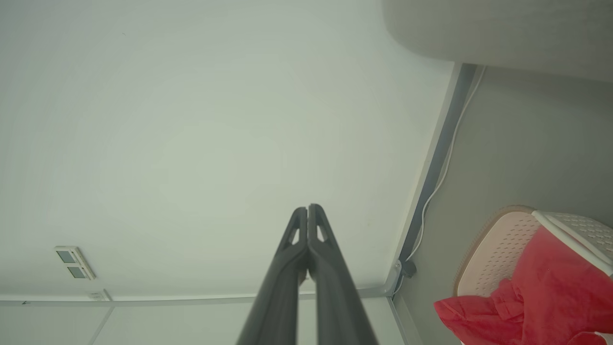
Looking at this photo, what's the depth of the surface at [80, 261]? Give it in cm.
89 centimeters

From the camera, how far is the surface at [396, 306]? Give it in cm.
106 centimeters

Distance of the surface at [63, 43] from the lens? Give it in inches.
21 inches

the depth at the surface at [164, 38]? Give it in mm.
544 millimeters

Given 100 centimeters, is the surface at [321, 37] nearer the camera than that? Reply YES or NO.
YES

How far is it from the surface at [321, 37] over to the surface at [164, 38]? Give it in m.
0.38 meters

